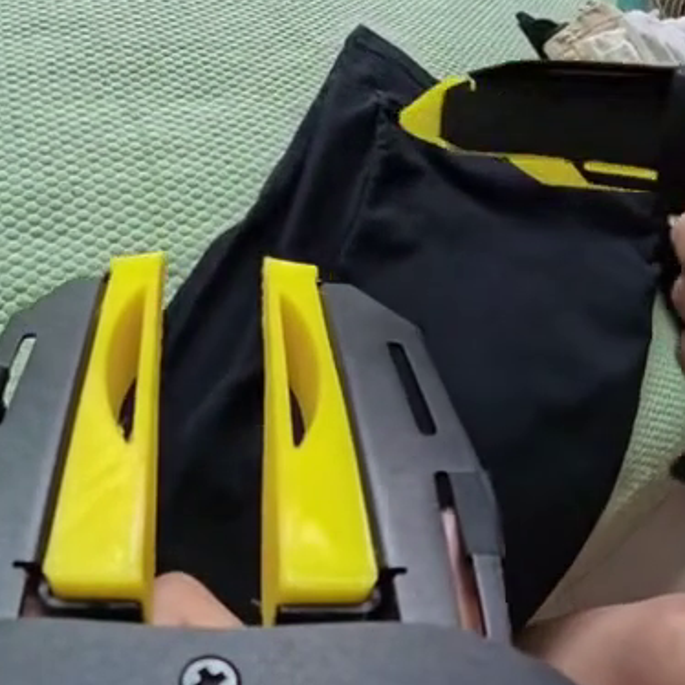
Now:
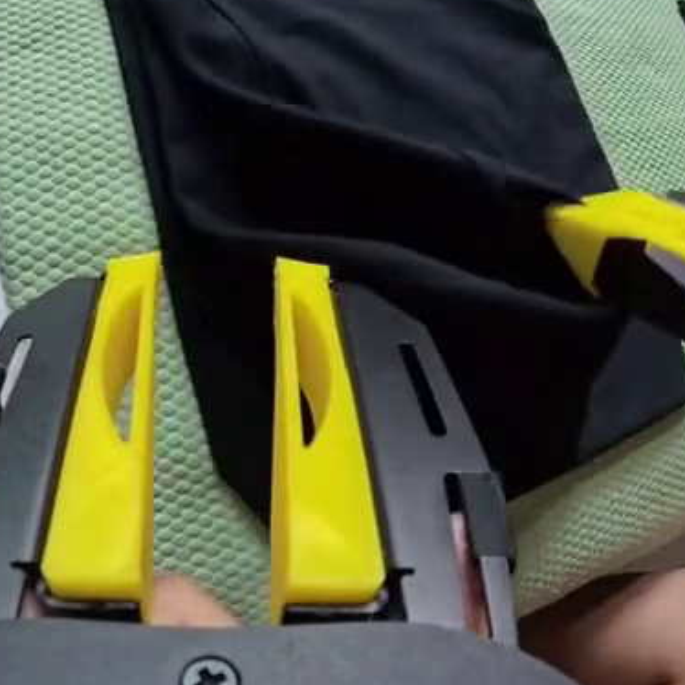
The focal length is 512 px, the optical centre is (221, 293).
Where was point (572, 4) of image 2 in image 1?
[382, 28]
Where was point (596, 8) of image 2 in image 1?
[414, 31]
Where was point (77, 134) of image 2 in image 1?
out of view
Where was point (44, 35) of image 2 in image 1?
out of view
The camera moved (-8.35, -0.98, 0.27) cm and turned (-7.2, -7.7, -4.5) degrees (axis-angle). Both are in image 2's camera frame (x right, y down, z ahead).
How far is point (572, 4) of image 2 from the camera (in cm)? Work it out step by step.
Match in image 1: (382, 28)
Lens distortion: too large to triangulate
Depth ≈ 30.7 cm
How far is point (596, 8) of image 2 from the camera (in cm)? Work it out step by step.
Match in image 1: (414, 31)
Lens distortion: too large to triangulate
Depth ≈ 31.1 cm
